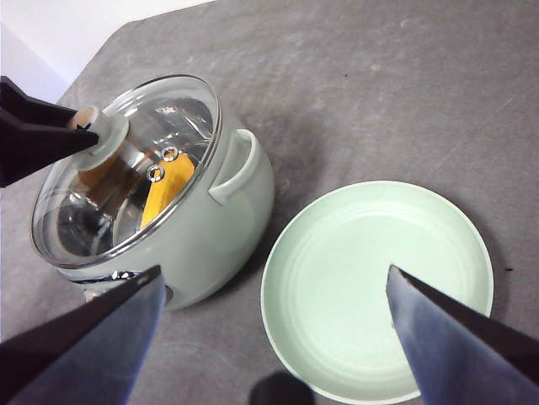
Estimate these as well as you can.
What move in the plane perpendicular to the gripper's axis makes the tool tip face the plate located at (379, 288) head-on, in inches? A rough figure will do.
right: 4, down: 5
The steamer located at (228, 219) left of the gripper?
Yes.
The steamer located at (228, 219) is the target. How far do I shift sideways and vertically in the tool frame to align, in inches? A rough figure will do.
left: 2, down: 3
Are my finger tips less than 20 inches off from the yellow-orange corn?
Yes.
